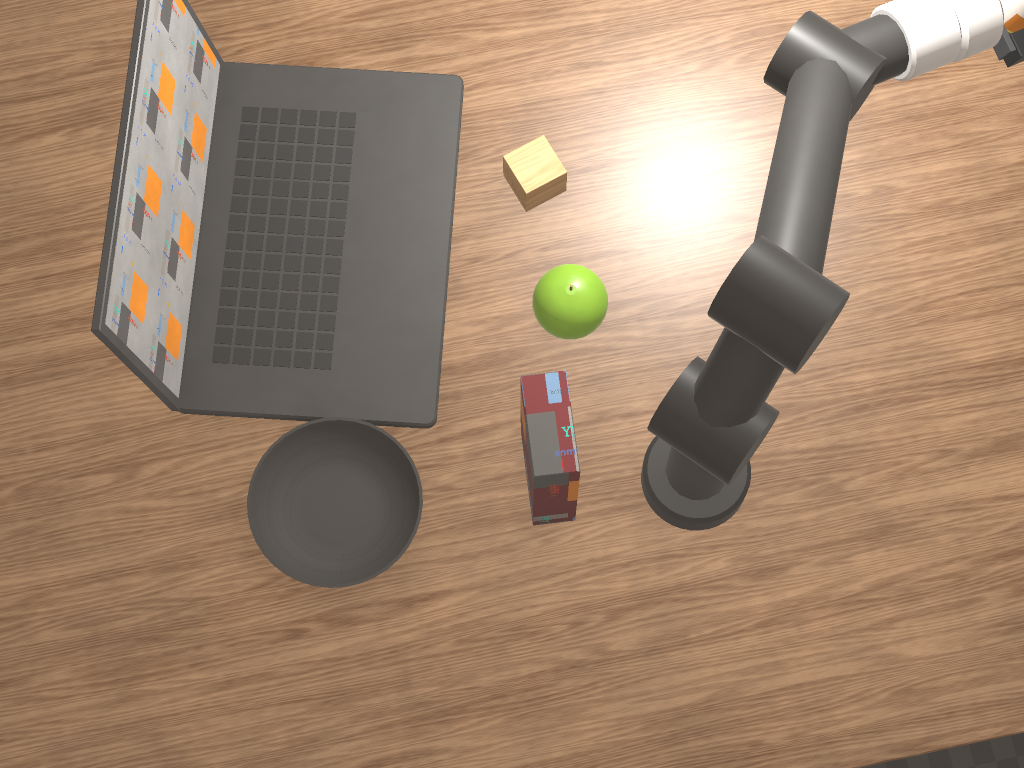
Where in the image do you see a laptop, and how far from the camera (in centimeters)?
[278, 232], 181.9 centimeters

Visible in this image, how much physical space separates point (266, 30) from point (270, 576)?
55.2 cm

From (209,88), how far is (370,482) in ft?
1.360

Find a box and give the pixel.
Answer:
[549,447]

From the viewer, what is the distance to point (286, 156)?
1843 millimetres

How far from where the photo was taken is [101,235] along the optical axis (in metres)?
1.833

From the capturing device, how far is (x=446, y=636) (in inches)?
67.43

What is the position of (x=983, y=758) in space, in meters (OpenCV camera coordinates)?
(0.278, 0.221, 1.126)

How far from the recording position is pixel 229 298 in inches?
70.81

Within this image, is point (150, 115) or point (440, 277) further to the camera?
point (440, 277)

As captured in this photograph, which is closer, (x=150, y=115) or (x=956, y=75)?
(x=150, y=115)

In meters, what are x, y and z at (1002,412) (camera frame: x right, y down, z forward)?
(0.455, 0.026, 1.773)

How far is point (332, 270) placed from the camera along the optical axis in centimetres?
180.6

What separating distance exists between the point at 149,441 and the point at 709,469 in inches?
21.23

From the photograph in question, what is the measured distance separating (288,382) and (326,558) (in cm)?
17.0

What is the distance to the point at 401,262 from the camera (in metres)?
1.810

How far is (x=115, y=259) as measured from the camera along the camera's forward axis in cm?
159.1

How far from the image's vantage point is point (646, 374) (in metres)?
1.787

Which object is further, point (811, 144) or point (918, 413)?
point (918, 413)
